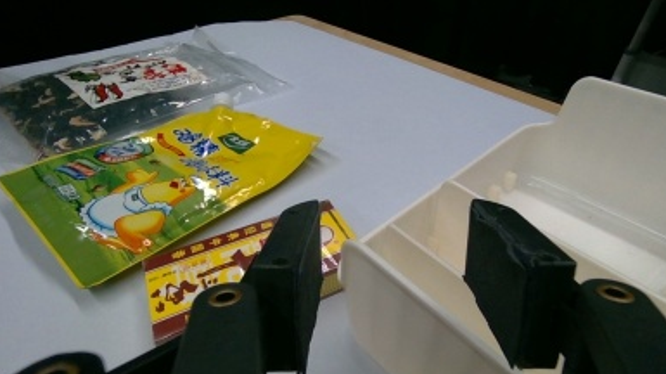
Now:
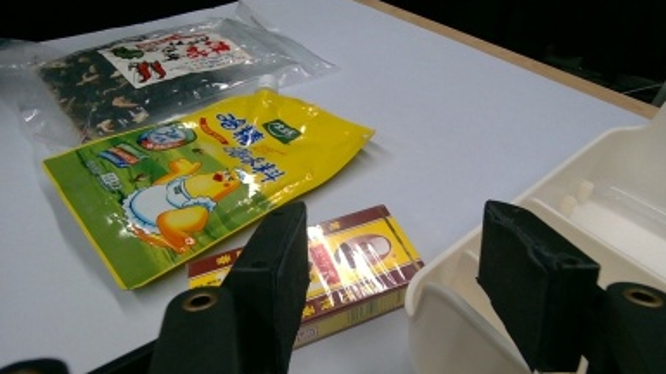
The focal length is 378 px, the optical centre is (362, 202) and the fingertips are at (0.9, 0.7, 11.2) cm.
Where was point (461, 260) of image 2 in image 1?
[388, 235]
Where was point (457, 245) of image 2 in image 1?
[387, 222]
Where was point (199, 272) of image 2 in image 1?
[156, 266]
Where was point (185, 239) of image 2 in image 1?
[143, 241]
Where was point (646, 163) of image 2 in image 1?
[557, 154]
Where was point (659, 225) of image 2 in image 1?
[574, 207]
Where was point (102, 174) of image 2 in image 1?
[59, 186]
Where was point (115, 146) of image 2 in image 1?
[72, 161]
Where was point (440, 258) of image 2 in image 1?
[371, 234]
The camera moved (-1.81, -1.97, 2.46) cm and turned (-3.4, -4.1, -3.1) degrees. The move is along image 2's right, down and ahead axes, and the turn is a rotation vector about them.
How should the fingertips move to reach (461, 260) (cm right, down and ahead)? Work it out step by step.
Same point in image 1: (388, 235)
Lens distortion: small
Without the rotation = (388, 235) rotated by (3.4, 4.1, 3.1) degrees = (414, 215)
Parallax in x = 414 - 461 = -47 px
Pixels from centre = 414 - 362 = 52 px
Depth = (focal length · move right - pixels from centre · move ahead) / parallax = (378 · (-1.81) - 52 · 2.46) / (-47) = (-684.18 - 127.92) / (-47) = -812.1 / (-47) = 17.3 cm
Right of the camera = (x - centre x) · depth / focal length = (461 - 362) · 17.3 / 378 = 4.5 cm
Down from the camera = (y - centre y) · depth / focal length = (260 - 202) · 17.3 / 378 = 2.7 cm
Offset = (right, down, depth) - fingertips = (4.5, 2.7, 17.3) - (0.9, 0.7, 11.2) = (3.6, 2.0, 6.1) cm
Between the fingers? no
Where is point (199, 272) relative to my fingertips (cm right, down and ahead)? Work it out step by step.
Same point in image 1: (156, 266)
Lens distortion: small
Without the rotation = (156, 266) rotated by (3.4, 4.1, 3.1) degrees = (189, 231)
Parallax in y = 231 - 272 = -41 px
Pixels from centre = 231 - 202 = 29 px
Depth = (focal length · move down - pixels from centre · move ahead) / parallax = (378 · (-1.97) - 29 · 2.46) / (-41) = (-744.66 - 71.34) / (-41) = -816 / (-41) = 19.9 cm
Right of the camera = (x - centre x) · depth / focal length = (199 - 362) · 19.9 / 378 = -8.6 cm
Down from the camera = (y - centre y) · depth / focal length = (272 - 202) · 19.9 / 378 = 3.7 cm
Offset = (right, down, depth) - fingertips = (-8.6, 3.7, 19.9) - (0.9, 0.7, 11.2) = (-9.5, 3.0, 8.7) cm
Between the fingers? no
